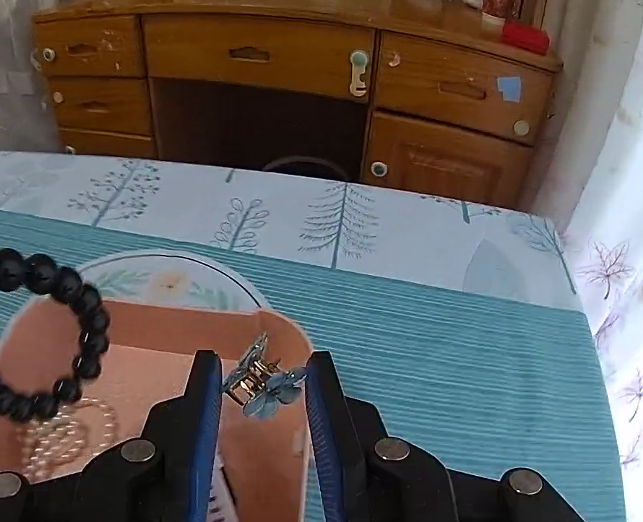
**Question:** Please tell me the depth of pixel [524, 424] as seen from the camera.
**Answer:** Approximately 25cm

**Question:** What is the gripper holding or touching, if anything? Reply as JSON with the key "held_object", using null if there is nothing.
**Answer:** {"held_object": "blue-grey flower hair clip"}

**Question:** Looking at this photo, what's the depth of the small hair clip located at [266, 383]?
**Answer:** Approximately 13cm

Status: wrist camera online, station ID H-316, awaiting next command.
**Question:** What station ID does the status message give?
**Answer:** H-316

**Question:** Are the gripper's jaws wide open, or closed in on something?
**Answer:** Closed in on something

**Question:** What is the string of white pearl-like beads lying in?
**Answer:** A pink, open container

